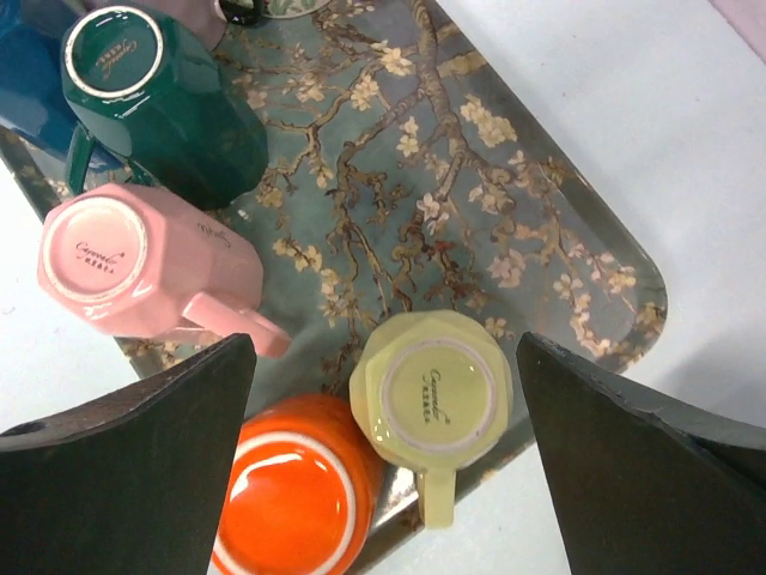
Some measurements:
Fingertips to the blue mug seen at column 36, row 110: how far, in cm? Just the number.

25.3

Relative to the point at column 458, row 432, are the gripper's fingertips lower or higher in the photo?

higher

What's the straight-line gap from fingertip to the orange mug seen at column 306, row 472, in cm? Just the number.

10.1

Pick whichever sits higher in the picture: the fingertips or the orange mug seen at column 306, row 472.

the fingertips

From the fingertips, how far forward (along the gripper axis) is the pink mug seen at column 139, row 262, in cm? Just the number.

5.6

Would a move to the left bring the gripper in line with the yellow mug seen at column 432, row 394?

nope

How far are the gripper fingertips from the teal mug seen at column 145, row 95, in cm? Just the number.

16.9

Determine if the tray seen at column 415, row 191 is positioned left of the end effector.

nope

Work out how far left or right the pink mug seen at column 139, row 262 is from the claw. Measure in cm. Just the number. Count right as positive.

-10.7

